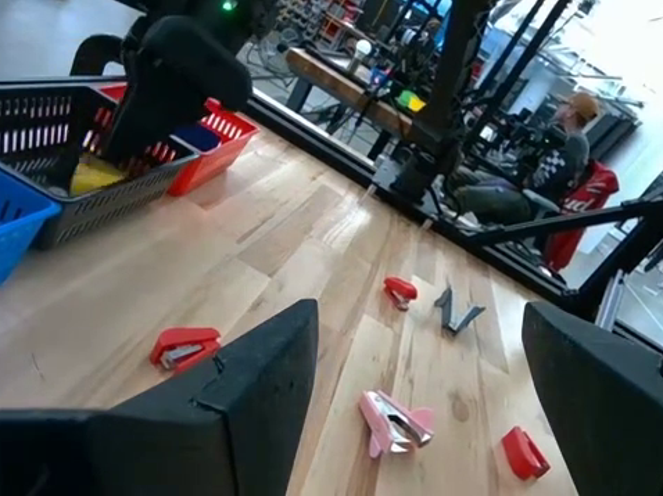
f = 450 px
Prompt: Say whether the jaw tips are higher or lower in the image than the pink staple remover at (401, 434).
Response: higher

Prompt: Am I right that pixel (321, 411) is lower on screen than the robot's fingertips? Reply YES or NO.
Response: YES

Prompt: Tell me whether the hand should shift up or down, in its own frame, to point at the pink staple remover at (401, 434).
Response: down

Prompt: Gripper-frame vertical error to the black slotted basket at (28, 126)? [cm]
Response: 3.0 cm up

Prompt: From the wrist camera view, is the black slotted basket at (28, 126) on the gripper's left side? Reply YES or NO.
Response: YES

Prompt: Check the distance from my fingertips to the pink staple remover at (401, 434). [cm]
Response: approximately 23.2 cm

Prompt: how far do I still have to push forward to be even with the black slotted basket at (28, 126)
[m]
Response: approximately 0.251 m

